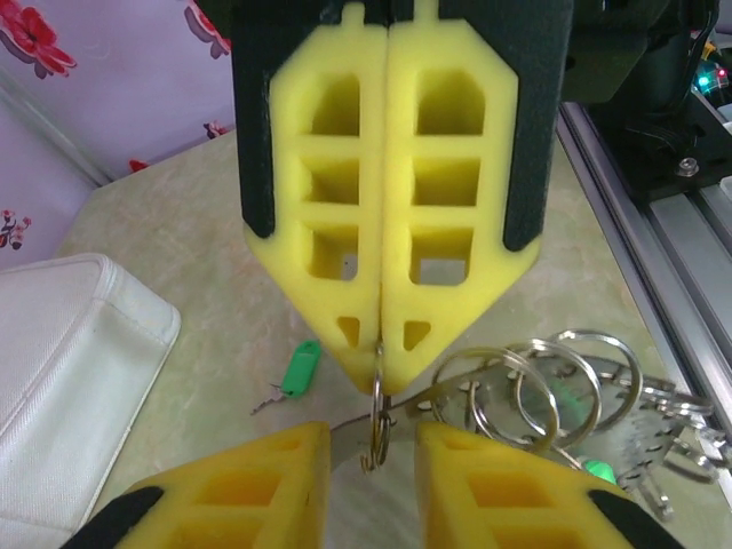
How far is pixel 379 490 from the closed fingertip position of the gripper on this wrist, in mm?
195

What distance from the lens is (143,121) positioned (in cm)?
73.5

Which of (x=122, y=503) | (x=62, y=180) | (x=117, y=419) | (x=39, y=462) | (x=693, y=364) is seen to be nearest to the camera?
(x=122, y=503)

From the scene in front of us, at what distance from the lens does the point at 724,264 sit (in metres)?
0.263

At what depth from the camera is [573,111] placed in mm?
392

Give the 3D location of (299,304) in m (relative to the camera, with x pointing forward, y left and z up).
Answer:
(0.082, 0.012, -0.006)

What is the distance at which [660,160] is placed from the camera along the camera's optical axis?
0.313 m

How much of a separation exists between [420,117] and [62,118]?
0.859 metres

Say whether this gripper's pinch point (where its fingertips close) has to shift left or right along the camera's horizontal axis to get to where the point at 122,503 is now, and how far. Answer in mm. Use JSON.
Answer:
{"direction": "left", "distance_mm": 34}

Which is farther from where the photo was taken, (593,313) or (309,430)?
(593,313)

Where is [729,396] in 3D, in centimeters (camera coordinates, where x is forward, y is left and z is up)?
(22.3, -18.2, -6.1)

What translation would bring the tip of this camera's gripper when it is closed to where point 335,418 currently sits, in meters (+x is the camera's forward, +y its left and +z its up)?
(0.210, 0.022, -0.068)

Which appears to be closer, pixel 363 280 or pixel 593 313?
pixel 363 280

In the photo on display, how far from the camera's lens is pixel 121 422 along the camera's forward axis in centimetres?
36.7

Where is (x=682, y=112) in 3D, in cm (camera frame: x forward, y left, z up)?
(32.7, -23.2, 11.9)

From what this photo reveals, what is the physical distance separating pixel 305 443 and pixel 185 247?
495mm

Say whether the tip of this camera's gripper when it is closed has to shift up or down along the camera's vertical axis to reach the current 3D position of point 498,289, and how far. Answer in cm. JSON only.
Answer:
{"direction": "up", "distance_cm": 2.7}

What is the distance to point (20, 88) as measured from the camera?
2.262 feet

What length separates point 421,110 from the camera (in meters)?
0.075

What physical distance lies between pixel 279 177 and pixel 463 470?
0.184 ft

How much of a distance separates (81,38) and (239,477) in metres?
0.777

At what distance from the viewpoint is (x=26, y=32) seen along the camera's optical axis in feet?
2.071

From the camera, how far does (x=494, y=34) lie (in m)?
0.065

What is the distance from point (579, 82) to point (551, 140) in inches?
2.27

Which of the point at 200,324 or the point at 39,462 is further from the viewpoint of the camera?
the point at 200,324

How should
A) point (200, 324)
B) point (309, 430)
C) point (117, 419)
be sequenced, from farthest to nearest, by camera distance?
point (200, 324), point (117, 419), point (309, 430)

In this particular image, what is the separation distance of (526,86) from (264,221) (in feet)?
0.154
